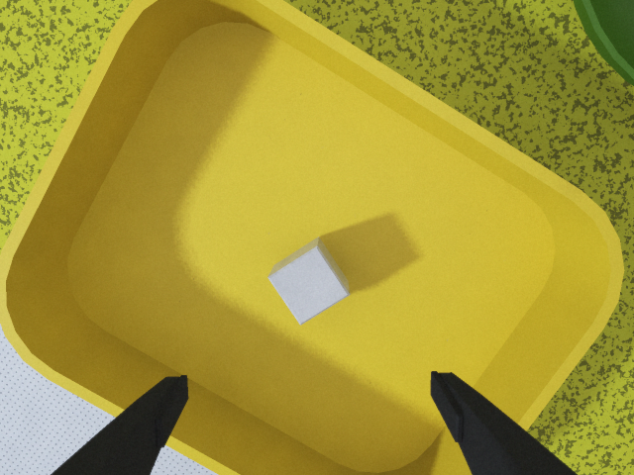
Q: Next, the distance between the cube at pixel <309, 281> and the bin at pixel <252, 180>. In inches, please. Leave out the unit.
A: 2.7
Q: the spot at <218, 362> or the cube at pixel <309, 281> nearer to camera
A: cube at pixel <309, 281>
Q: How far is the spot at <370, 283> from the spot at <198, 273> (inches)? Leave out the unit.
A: 4.0
